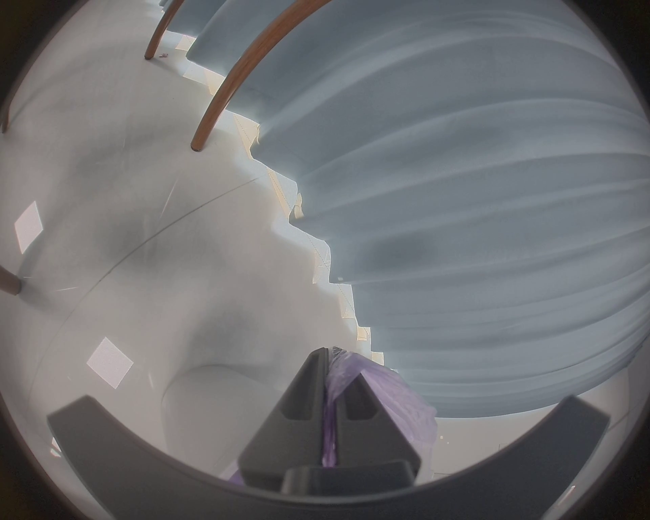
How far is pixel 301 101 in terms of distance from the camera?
0.884 feet

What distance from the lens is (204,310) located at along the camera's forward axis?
0.27 meters

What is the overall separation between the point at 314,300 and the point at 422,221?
361 millimetres

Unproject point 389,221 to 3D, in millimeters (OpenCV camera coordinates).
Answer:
(153, -91, 397)

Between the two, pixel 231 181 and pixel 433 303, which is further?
pixel 433 303

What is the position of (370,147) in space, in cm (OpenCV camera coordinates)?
(9.7, -23.8, 32.8)

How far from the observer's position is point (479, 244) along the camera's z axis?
30.4 cm

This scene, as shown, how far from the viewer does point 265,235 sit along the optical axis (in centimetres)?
40.9

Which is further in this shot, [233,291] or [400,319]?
[400,319]

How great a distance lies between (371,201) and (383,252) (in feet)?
0.52

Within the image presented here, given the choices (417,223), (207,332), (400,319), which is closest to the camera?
(207,332)

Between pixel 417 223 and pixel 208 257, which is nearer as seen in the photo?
pixel 208 257

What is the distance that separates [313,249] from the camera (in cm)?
54.9

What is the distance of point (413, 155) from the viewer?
0.27 meters

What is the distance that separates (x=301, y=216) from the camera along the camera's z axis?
40.2 cm

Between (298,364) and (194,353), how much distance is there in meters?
0.27

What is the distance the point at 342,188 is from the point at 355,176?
3.6 centimetres

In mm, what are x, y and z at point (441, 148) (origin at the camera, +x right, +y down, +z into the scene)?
(203, -194, 238)

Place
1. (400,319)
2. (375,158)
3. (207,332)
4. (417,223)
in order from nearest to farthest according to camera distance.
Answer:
1. (207,332)
2. (375,158)
3. (417,223)
4. (400,319)

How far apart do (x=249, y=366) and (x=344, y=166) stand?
47.6 cm

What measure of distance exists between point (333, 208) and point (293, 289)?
230mm

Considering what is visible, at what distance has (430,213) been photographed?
0.35 m

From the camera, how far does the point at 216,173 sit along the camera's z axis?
0.32 meters
